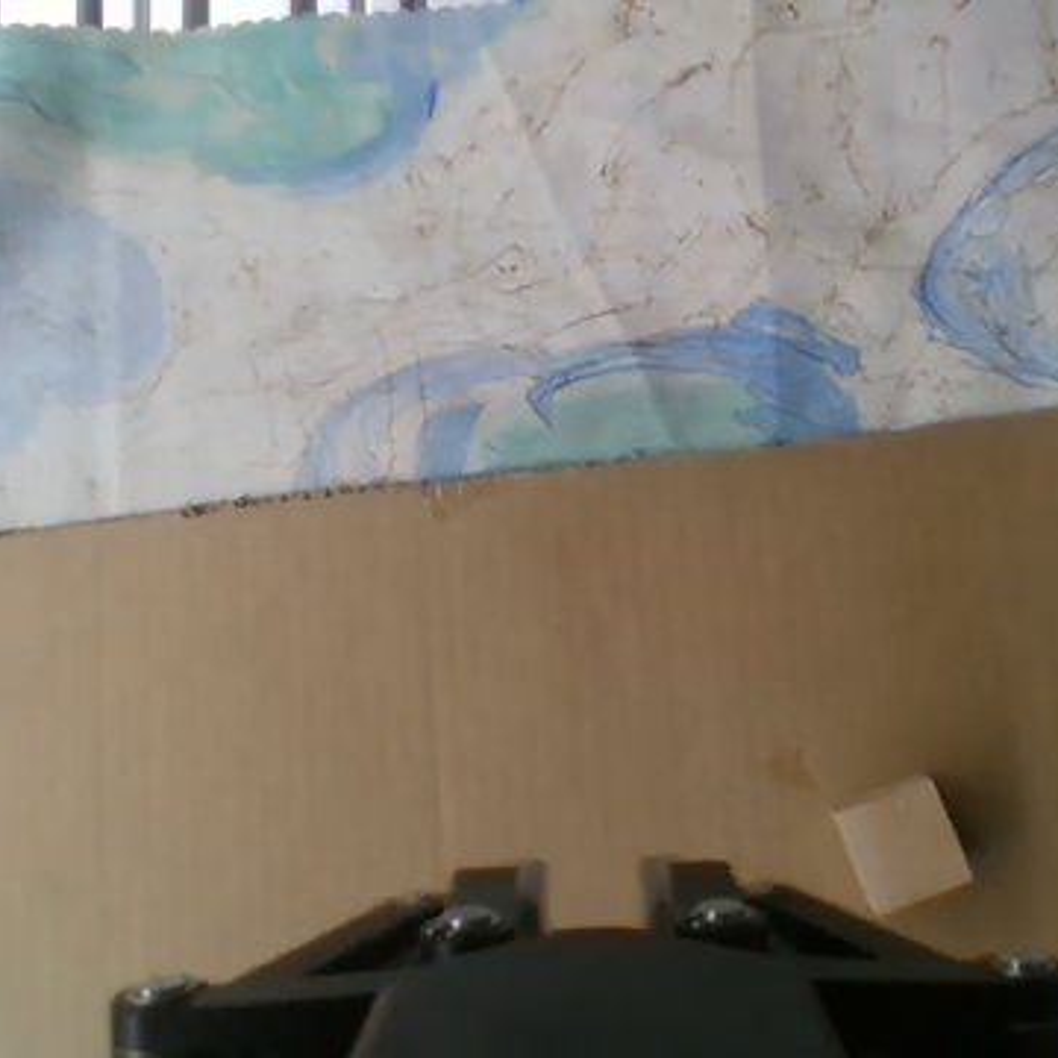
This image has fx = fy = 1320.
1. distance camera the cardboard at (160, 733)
Somewhere near 43.8 cm.
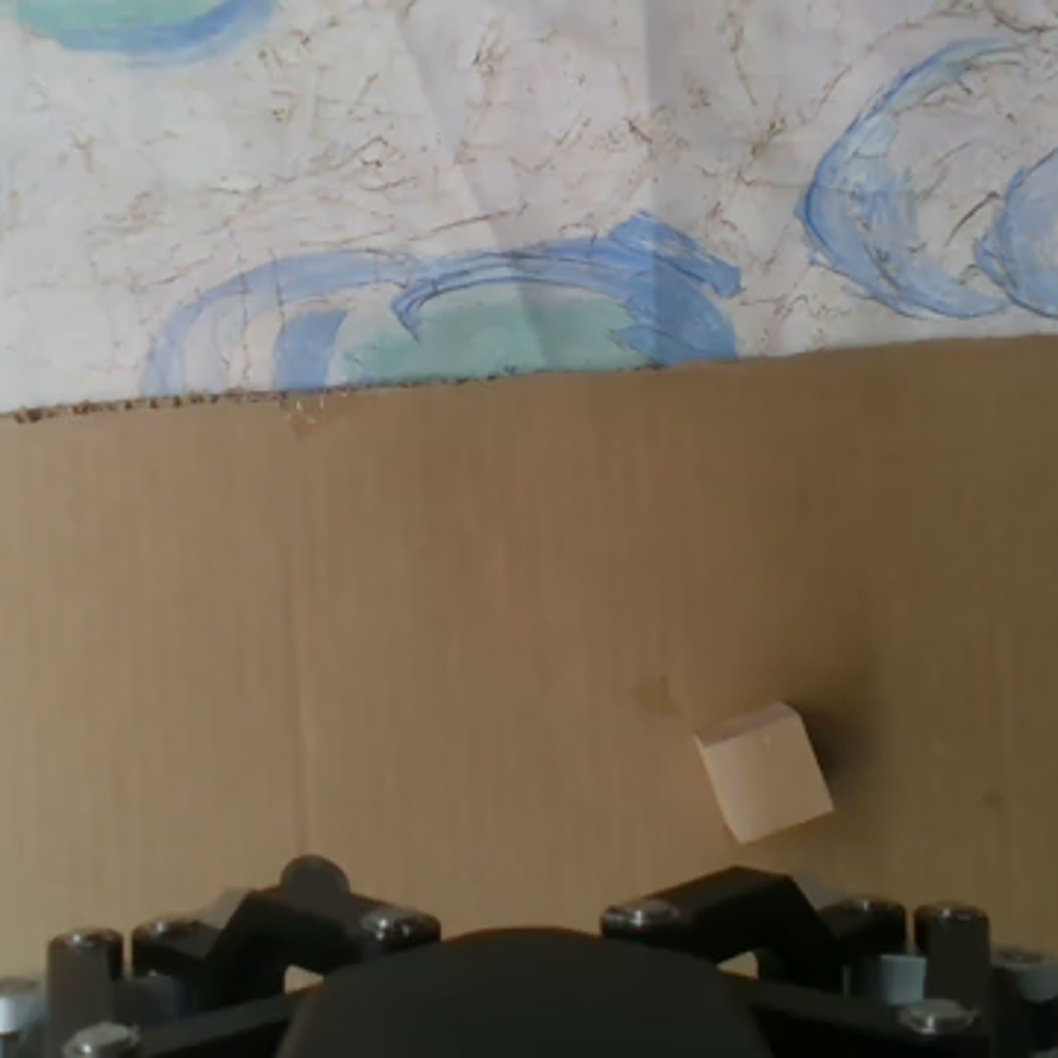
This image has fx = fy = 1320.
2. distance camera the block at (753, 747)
Somewhere near 39.1 cm.
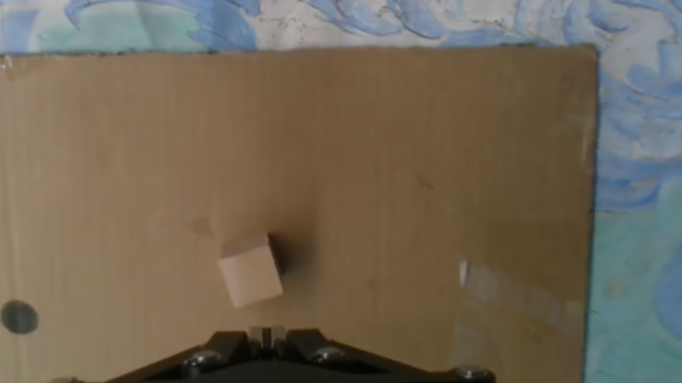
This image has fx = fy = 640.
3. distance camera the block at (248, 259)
Somewhere near 36.5 cm.
